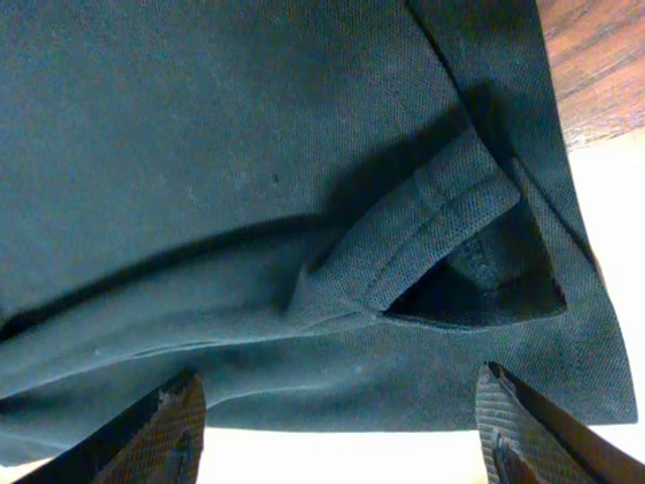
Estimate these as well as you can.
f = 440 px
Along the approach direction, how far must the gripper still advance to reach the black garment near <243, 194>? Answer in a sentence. Projected onto the approach axis, the distance from the fingertips to the black garment near <243, 194> comes to 7.7 cm.
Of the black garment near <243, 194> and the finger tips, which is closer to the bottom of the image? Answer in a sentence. The finger tips are nearer the bottom of the image than the black garment near <243, 194>.
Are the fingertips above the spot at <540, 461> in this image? Yes.
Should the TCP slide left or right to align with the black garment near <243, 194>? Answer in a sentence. The side of the gripper that the black garment near <243, 194> is on is the left.
